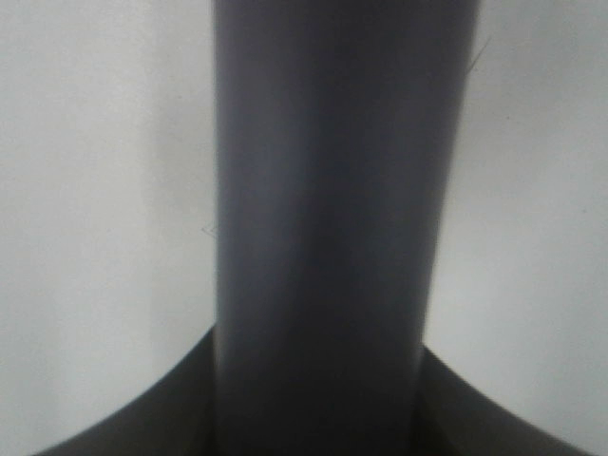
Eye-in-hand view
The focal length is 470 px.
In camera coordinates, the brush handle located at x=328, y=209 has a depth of 6.7 centimeters.
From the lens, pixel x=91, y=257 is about 16.3 centimeters away.
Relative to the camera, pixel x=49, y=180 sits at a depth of 15.1 centimeters.
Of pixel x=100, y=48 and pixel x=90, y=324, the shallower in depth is pixel x=100, y=48.
